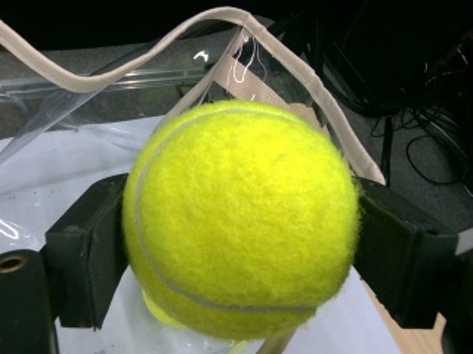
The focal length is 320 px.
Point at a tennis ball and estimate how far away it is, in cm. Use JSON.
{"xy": [240, 216], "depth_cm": 6.9}
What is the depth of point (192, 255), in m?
0.072
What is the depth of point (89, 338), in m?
0.264
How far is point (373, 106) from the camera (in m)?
1.436
